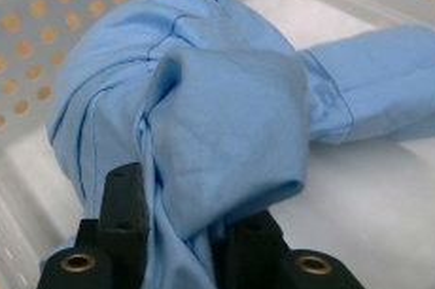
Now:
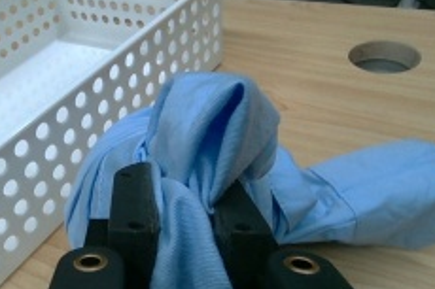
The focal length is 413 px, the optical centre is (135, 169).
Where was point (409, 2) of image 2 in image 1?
out of view
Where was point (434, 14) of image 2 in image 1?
out of view
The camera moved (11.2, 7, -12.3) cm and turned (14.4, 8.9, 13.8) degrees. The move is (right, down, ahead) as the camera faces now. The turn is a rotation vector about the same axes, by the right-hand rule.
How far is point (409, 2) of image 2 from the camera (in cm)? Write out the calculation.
In image 1: out of view, so can't triangulate
Estimated depth: about 148.1 cm
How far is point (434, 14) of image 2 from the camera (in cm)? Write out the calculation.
In image 1: out of view, so can't triangulate
Estimated depth: about 35.4 cm
